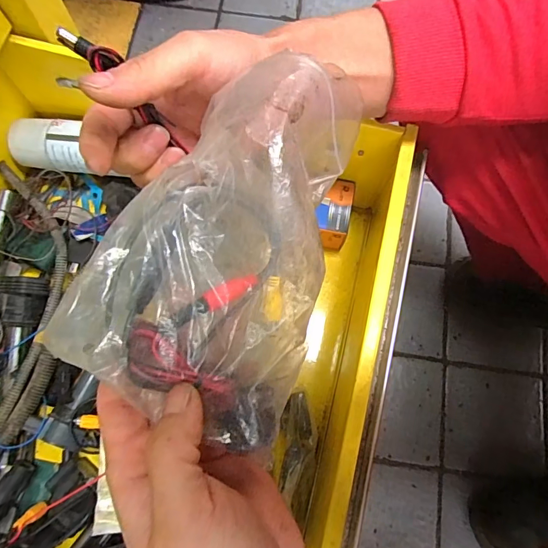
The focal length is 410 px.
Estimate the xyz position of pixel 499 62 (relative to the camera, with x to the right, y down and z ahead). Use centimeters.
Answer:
(15.7, -14.7, 28.9)

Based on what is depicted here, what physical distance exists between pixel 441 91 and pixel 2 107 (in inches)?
17.01

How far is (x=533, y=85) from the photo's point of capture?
0.295 m

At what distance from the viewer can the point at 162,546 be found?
0.170 metres

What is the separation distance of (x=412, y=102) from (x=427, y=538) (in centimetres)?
60.4

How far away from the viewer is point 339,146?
10.23 inches

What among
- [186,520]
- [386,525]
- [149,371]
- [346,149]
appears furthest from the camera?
[386,525]

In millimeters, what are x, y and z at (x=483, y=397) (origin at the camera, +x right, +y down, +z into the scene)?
(326, 192, 646)

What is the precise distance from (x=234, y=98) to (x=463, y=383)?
0.602 meters

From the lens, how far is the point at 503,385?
652mm

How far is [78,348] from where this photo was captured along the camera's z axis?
180 millimetres

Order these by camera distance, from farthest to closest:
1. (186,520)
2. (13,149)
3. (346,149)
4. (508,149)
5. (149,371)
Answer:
(13,149), (508,149), (346,149), (149,371), (186,520)

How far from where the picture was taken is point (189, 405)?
0.198 m

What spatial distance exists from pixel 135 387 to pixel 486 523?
1.984 ft

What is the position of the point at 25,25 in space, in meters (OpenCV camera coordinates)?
(-0.213, -0.213, 0.356)

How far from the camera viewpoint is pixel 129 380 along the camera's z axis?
0.635ft

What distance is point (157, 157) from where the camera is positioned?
269mm

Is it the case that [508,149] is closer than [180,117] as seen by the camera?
No

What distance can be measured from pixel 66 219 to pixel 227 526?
0.381m

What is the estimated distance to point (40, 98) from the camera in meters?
0.437

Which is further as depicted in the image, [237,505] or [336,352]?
[336,352]

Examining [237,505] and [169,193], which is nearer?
[237,505]

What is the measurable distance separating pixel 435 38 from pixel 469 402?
54.7 cm
